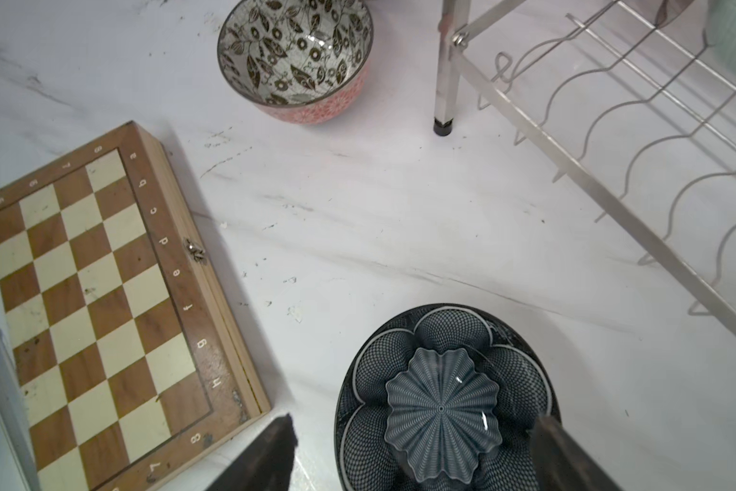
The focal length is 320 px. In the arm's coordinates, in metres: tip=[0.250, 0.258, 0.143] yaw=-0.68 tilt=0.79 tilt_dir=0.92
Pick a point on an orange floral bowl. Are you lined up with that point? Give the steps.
Orange floral bowl: at (295, 36)
Where the gripper would land if it went straight down: (411, 399)
Error right in the picture: about -0.100 m
Error up in the picture: about 0.277 m
Picture right, in the arm's axes = (cos(yaw), sin(yaw)) = (cos(-0.68), sin(-0.68)) = (0.778, -0.629)
Picture up, in the arm's axes = (-sin(yaw), cos(yaw)) = (0.629, 0.778)
Move = error right * picture right + error up * picture up = -0.100 * (0.778, -0.629) + 0.277 * (0.629, 0.778) = (0.096, 0.278) m
Goal = tip + move = (0.250, 0.258) + (0.096, 0.278) = (0.346, 0.536) m
Length of the move = sqrt(0.096^2 + 0.278^2) = 0.294 m
Lined up (within 0.02 m)? 0.294 >= 0.02, so no
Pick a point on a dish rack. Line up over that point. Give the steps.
Dish rack: at (728, 169)
Where the gripper would land if it went straight down: (411, 399)
Error right in the picture: about 0.256 m
Error up in the picture: about 0.158 m
Picture right, in the arm's axes = (cos(yaw), sin(yaw)) = (cos(-0.68), sin(-0.68)) = (0.778, -0.629)
Picture up, in the arm's axes = (-sin(yaw), cos(yaw)) = (0.629, 0.778)
Move = error right * picture right + error up * picture up = 0.256 * (0.778, -0.629) + 0.158 * (0.629, 0.778) = (0.299, -0.038) m
Goal = tip + move = (0.250, 0.258) + (0.299, -0.038) = (0.549, 0.220) m
Length of the move = sqrt(0.299^2 + (-0.038)^2) = 0.301 m
Lined up before the move (within 0.02 m)? 0.301 >= 0.02, so no
